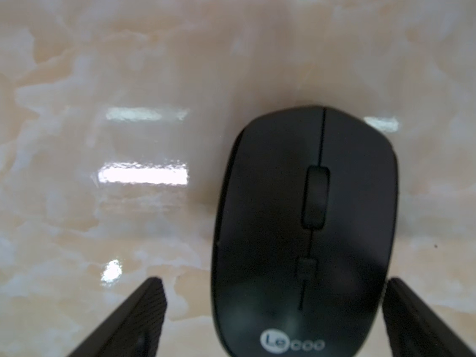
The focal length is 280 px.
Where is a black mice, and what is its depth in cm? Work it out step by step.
Position in the image: (310, 190)
Endpoints: (215, 229), (390, 255)
Size in pixels = √((390 − 215)² + (255 − 229)²) = 177 px
Physical size ≈ 5.6 cm
Depth = focal length × physical size / size in pixels = 280 × 5.6 / 177 = 8.9 cm
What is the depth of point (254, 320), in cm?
9.1
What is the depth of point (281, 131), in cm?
8.8
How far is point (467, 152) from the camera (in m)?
0.106
